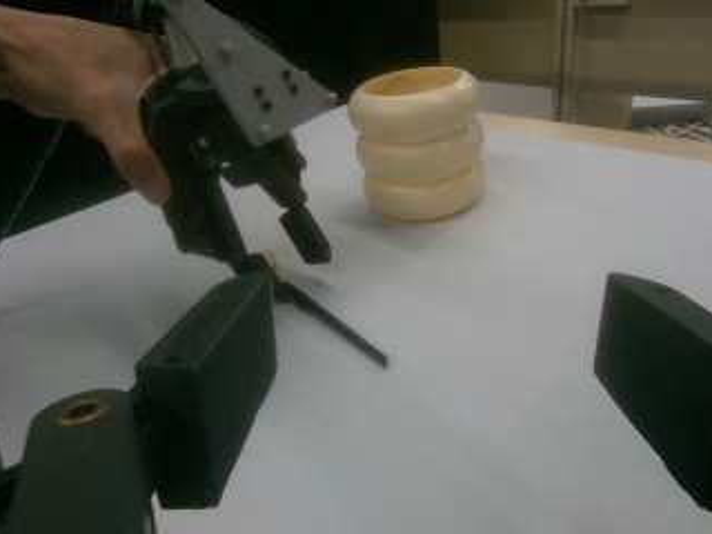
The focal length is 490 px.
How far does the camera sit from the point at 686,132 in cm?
185.2

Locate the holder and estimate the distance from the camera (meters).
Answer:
(417, 139), 0.340 meters

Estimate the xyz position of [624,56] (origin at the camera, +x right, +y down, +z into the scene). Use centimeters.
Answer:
(76.2, -59.8, 131.3)

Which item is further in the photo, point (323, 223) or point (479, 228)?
point (323, 223)

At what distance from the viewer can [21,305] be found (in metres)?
0.387

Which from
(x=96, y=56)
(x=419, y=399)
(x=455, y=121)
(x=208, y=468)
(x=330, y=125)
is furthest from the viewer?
(x=330, y=125)

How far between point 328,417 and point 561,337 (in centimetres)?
12.9

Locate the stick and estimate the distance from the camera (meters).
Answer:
[337, 323], 0.293 meters

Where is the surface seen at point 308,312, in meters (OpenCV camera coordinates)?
(-0.030, 0.029, 0.313)

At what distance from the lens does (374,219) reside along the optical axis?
1.310 ft

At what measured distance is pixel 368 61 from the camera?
3.343 feet

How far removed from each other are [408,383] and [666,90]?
1.490 meters

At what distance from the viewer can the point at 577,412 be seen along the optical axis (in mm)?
211

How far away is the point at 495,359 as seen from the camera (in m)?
0.248

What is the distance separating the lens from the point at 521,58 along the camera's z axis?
146.5 centimetres

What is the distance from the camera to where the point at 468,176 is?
36.1 cm

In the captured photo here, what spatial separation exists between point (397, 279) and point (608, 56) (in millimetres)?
1369

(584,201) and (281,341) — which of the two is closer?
(281,341)

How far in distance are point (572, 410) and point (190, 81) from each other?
23.1cm
